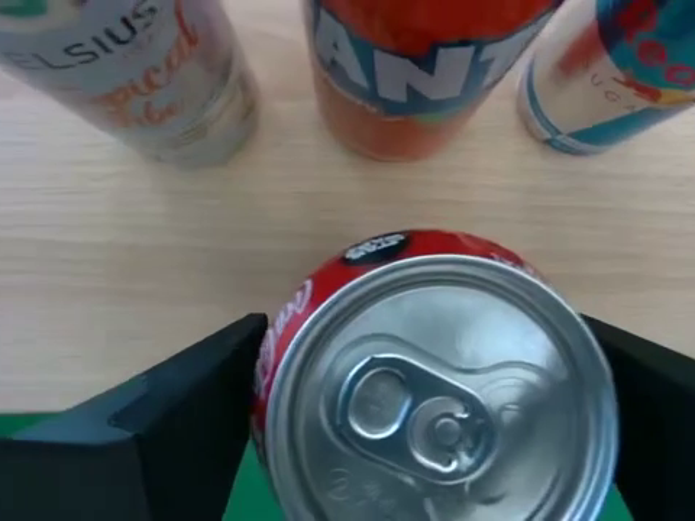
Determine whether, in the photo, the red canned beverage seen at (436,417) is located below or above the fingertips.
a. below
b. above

a.

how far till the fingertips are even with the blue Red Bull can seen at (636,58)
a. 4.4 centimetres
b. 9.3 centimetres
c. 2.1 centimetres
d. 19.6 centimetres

a.

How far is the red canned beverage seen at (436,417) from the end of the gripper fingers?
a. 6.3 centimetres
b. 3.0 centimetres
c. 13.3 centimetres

b.

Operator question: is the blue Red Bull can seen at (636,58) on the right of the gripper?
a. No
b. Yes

b.

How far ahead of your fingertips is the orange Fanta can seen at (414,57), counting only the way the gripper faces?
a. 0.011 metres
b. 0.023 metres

a.

